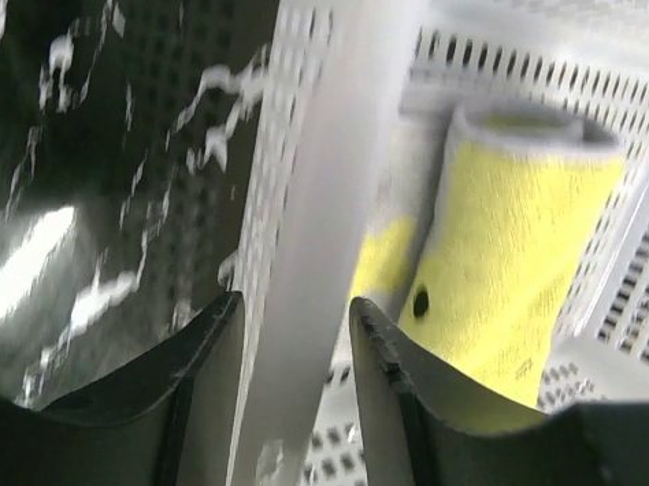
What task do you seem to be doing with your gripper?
Gripping the basket's rim

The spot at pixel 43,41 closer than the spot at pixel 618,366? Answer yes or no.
Yes

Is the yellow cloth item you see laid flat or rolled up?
The yellow cloth item is rolled up.

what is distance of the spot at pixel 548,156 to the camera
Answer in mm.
189 mm

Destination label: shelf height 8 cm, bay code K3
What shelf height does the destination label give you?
The label gives a shelf height of 8 cm.

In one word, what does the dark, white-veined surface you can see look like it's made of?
Marble

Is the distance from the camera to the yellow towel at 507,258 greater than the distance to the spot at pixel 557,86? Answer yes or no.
No

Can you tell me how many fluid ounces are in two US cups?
16 fluid ounces

